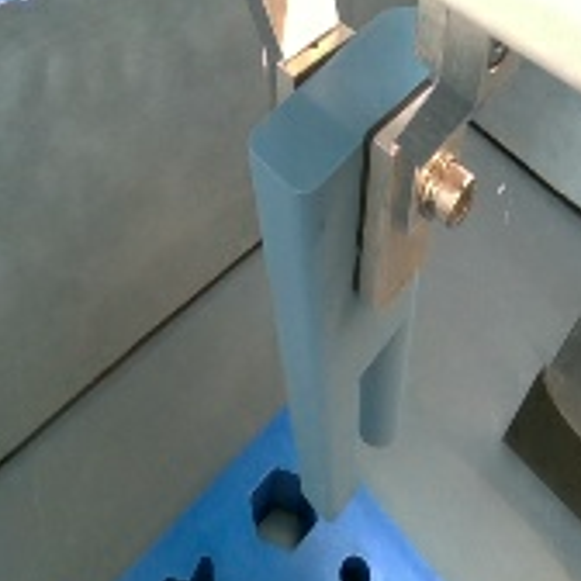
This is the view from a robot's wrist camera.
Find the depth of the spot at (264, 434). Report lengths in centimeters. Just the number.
36.5
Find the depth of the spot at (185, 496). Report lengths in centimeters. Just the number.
39.3
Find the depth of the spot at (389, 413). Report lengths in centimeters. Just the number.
23.4
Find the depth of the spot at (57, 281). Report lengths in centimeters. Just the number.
41.5
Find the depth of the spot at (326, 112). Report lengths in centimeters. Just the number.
12.9
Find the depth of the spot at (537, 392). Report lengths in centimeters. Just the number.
37.7
